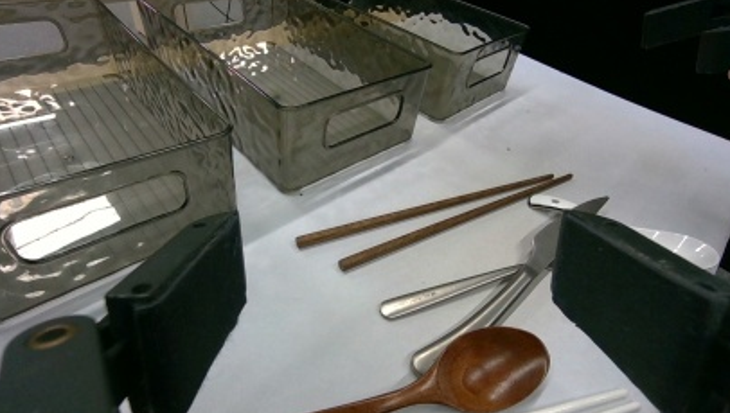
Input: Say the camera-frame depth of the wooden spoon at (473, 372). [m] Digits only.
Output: 0.206
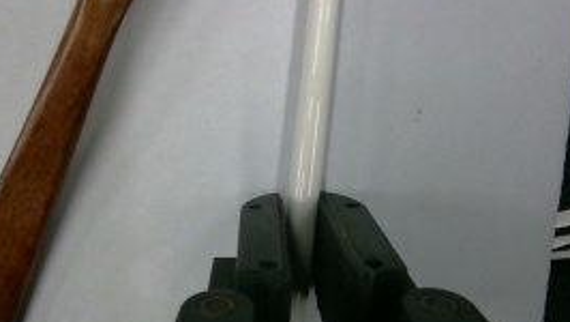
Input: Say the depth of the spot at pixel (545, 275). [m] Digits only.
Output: 0.114
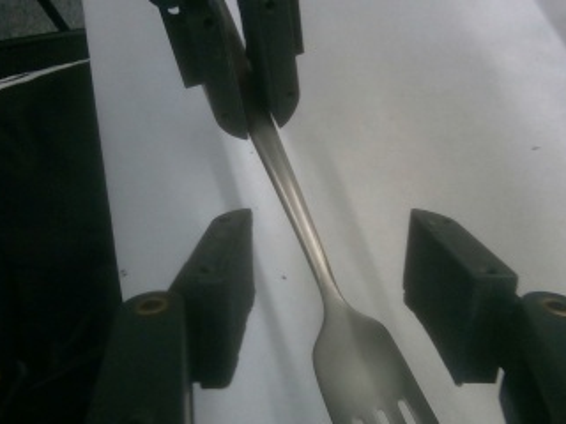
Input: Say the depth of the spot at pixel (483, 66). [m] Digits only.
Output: 0.193
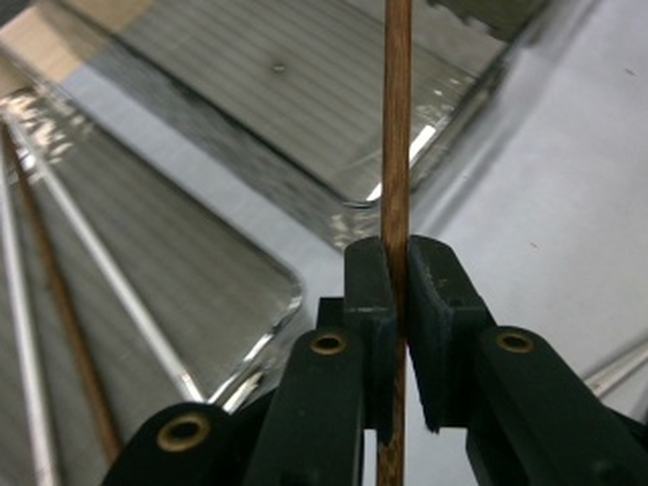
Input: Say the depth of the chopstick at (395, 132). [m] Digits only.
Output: 0.091
